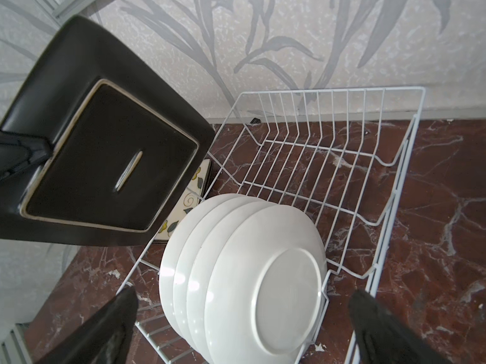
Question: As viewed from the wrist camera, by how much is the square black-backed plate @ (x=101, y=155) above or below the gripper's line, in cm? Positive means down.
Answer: -0.8

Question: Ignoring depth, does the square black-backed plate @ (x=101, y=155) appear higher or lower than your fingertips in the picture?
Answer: higher

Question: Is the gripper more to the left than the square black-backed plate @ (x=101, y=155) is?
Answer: no

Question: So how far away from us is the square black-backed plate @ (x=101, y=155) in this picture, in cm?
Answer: 21.3

